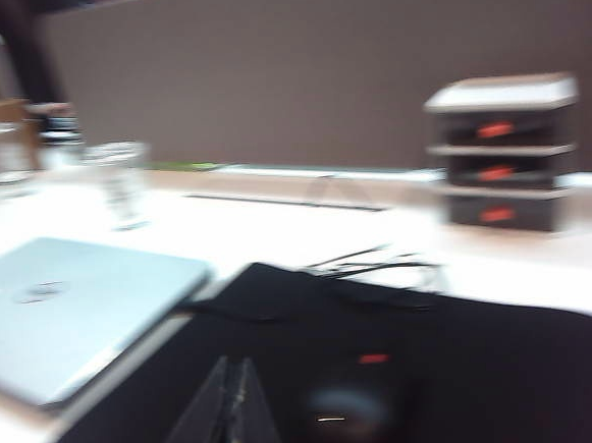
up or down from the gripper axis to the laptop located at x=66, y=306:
Down.
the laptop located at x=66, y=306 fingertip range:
44.8 cm.
